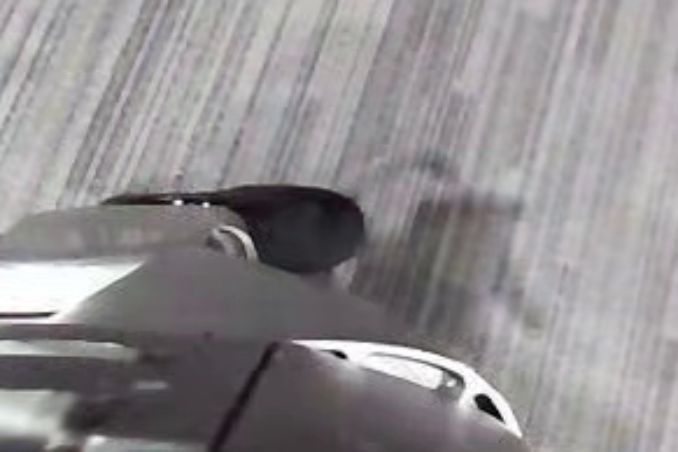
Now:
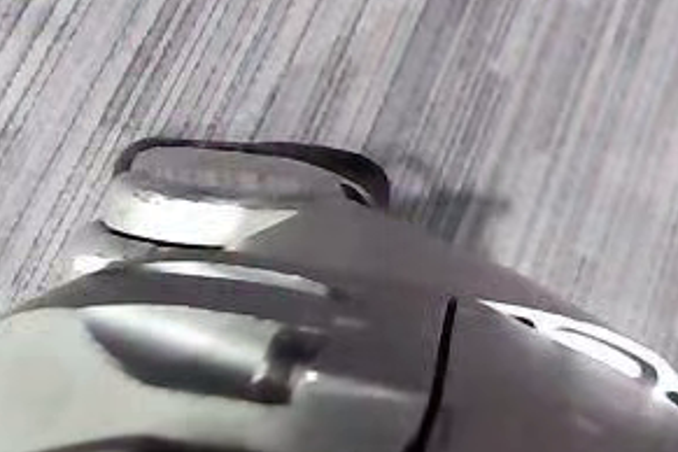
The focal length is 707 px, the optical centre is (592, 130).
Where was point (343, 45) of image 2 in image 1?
[304, 82]
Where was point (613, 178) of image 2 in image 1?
[588, 185]
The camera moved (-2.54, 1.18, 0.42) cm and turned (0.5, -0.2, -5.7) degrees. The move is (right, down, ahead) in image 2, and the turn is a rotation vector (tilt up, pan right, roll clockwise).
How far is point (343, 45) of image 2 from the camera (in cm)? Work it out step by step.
In image 1: (304, 82)
Lens distortion: small
Without the rotation = (304, 82) rotated by (-0.5, 0.2, 5.7) degrees = (313, 60)
Parallax in x = 313 - 343 = -30 px
Pixels from centre = 313 - 592 = -279 px
Depth = (focal length × move right - pixels from centre × move ahead) / parallax = (707 × (-2.54) - (-279) × 0.42) / (-30) = (-1795.78 - (-117.18)) / (-30) = -1678.6 / (-30) = 56.0 cm
